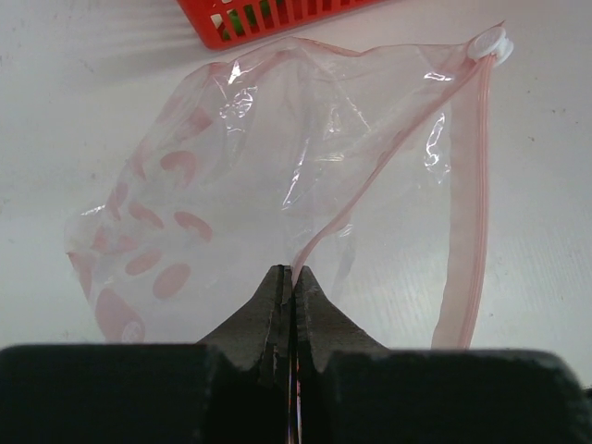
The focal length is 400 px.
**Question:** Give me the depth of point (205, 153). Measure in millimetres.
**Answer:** Estimated at 362 mm.

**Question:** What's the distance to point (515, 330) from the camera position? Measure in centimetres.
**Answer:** I'd say 32.3 cm.

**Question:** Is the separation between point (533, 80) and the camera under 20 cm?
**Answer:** No

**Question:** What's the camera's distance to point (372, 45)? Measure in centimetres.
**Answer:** I'd say 39.3 cm.

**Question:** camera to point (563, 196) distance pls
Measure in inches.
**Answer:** 13.7 in from the camera.

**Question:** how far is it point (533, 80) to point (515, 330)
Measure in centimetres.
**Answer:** approx 23.2 cm

